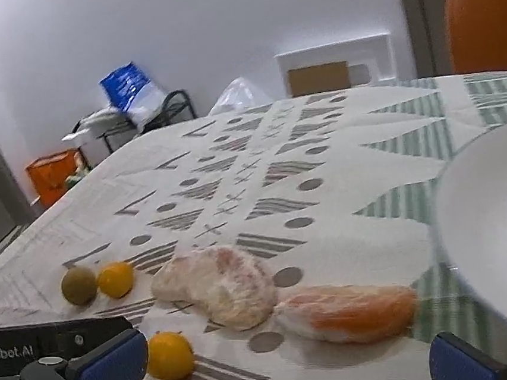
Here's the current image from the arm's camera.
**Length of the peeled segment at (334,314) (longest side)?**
about 6.6cm

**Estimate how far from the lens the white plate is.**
about 22.7cm

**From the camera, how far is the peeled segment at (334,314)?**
about 19.2cm

